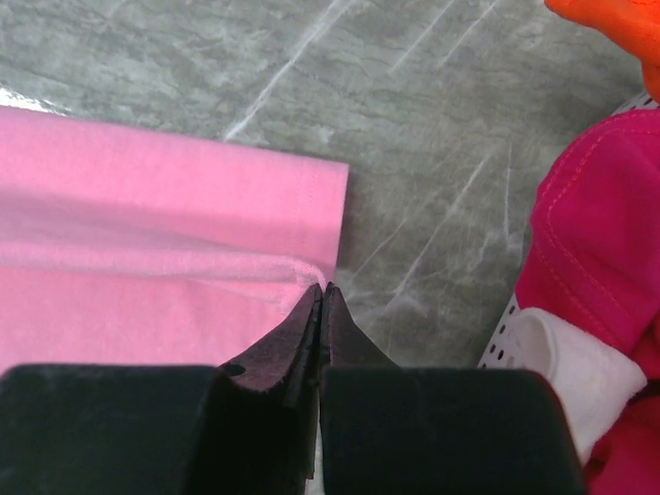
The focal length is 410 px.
**Question:** distance camera the spot at (532, 256)
Give it in centimetres. Roughly is fine.
**Answer:** It's about 13 cm away.

**Question:** How much distance separates the camera from the spot at (278, 149), in centimetres? Roughly is fine.
**Answer:** I'd estimate 20 cm.

**Question:** how far away is the spot at (112, 170) from the camera in this shot
Give it in centimetres. Roughly is fine.
**Answer:** Its depth is about 19 cm.

